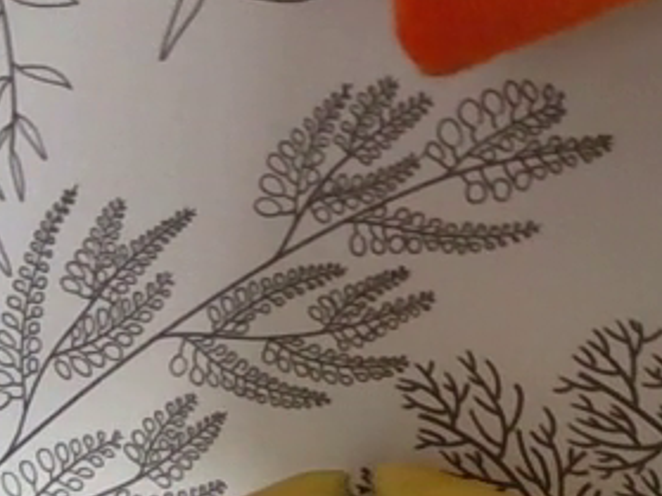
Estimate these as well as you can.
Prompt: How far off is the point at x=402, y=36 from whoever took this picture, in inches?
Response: Depth: 2.6 inches.

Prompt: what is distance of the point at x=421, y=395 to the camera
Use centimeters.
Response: Roughly 9.2 centimeters from the viewpoint.

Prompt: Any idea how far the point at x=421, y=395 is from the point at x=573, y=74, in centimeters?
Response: It comes to 3.4 centimeters.

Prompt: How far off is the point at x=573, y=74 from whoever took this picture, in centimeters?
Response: 8.0 centimeters or so.

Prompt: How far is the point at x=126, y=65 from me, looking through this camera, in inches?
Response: Looks like 3.7 inches.

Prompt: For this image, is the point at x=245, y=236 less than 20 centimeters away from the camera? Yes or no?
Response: yes

